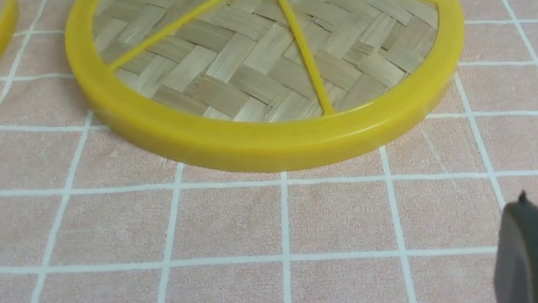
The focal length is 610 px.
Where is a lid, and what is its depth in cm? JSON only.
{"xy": [253, 27], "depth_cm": 33.5}
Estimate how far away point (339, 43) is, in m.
0.325
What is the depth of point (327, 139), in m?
0.281
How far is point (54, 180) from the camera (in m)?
0.288
